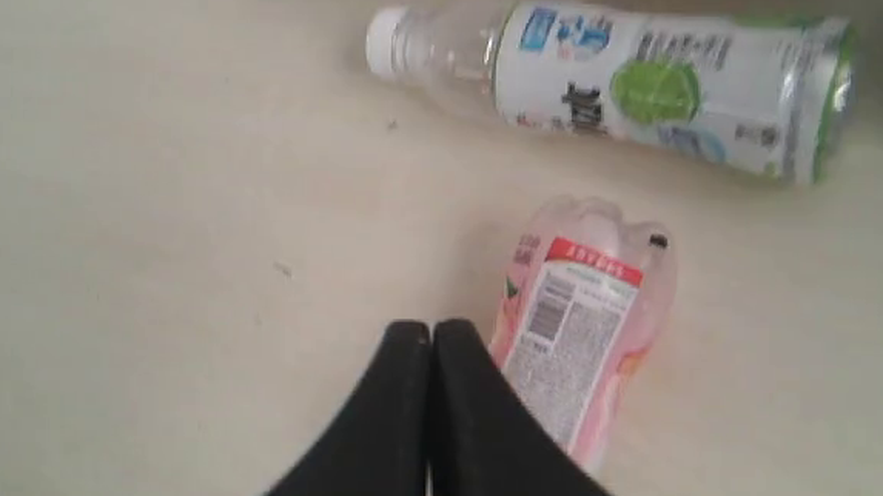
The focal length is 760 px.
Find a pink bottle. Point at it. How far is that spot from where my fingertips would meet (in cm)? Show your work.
Where the fingertips would meet: at (437, 380), depth: about 12.0 cm
Pink bottle: at (584, 325), depth: about 28.8 cm
Forward = object depth - fingertip depth = 28.8 - 12.0 = 16.8 cm
Right of the fingertips: about 5.8 cm
Down from the fingertips: about 2.6 cm
Total distance = sqrt(forward^2 + right^2 + down^2) = sqrt(16.8^2 + 5.8^2 + 2.6^2) = 18.0 cm
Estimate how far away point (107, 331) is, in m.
0.464
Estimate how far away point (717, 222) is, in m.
0.337
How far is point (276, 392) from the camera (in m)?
0.402
